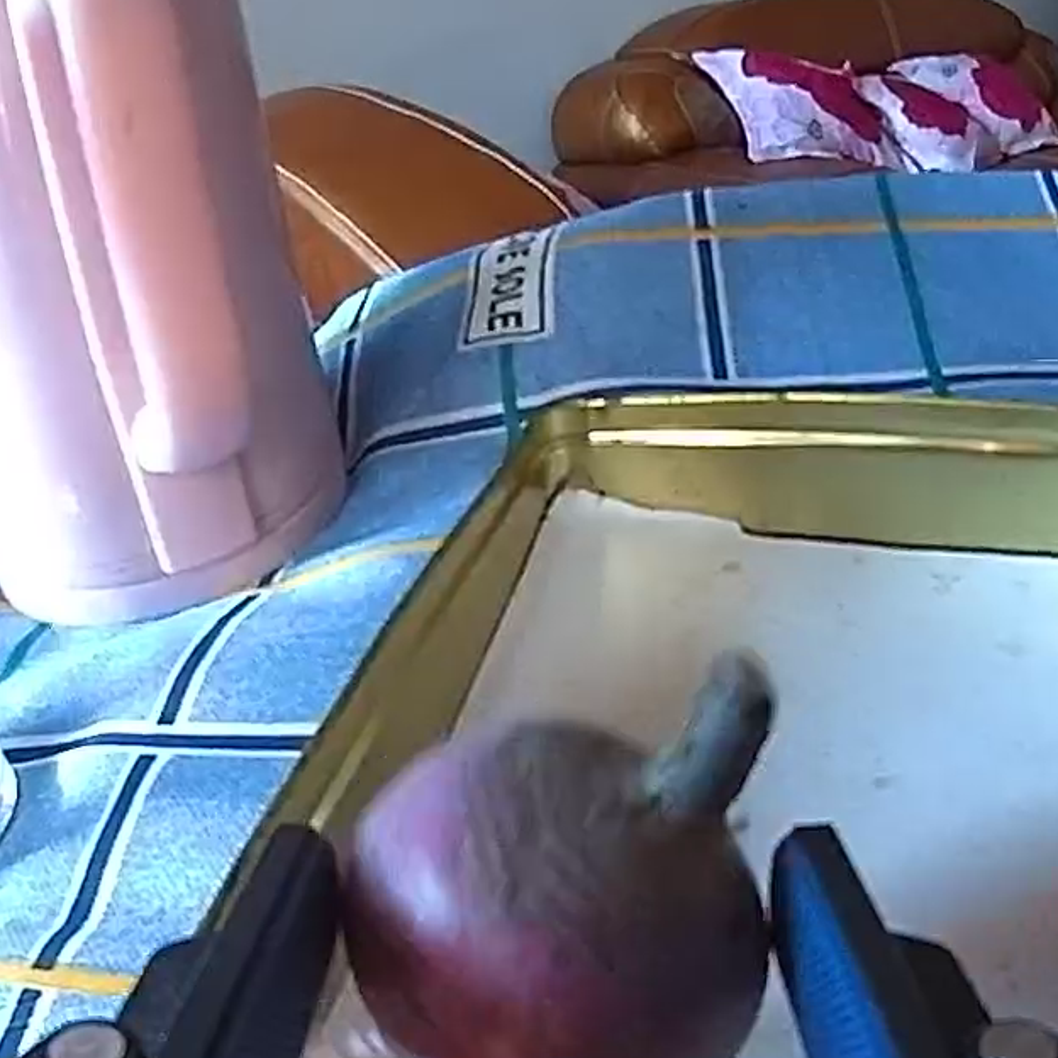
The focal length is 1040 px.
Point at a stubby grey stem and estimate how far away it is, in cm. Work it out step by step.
Location: (694, 779)
Opposite edges: (669, 816), (763, 669)
Apparent size = sqrt((763 - 669)^2 + (816 - 669)^2) = 174 px
Physical size: about 1.8 cm
Distance from the camera = focal length * physical size / apparent size = 1040 * 1.8 / 174 = 10.8 cm
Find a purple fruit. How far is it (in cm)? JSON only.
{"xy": [553, 916], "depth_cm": 9.6}
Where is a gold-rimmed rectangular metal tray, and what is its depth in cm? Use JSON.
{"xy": [985, 489], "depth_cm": 25.7}
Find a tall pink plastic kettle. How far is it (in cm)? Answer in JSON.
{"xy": [53, 44], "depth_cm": 20.6}
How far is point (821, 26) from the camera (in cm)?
260.6
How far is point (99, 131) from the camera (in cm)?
20.2
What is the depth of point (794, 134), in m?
2.214
